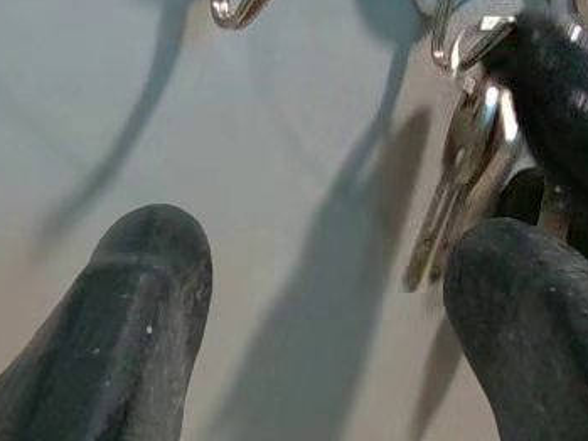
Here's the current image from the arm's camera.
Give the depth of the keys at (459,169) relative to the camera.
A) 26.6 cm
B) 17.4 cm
B

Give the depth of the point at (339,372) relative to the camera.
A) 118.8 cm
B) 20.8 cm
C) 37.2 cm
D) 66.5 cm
B

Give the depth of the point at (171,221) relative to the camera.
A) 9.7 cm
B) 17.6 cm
A

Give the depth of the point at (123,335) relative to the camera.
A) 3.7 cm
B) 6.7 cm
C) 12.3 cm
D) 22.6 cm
B

